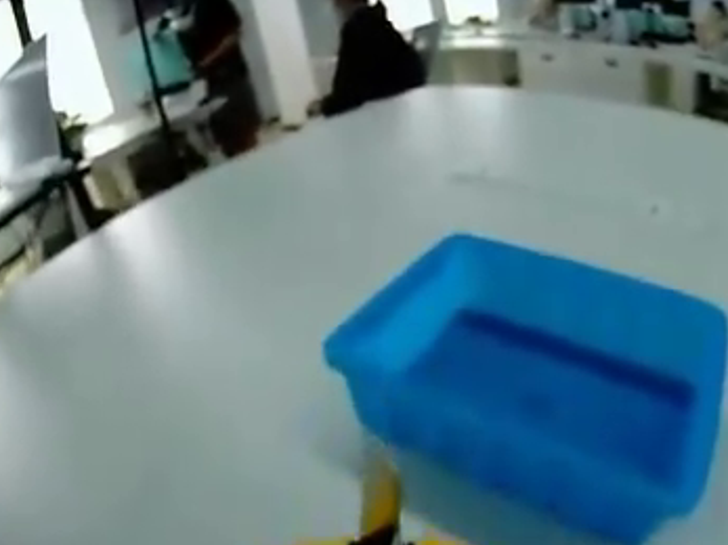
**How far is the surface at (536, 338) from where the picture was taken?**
Approx. 24.7 centimetres

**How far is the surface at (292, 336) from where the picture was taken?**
Approx. 30.1 centimetres

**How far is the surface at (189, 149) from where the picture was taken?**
Approx. 205.4 centimetres

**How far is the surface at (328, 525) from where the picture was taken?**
Approx. 17.8 centimetres

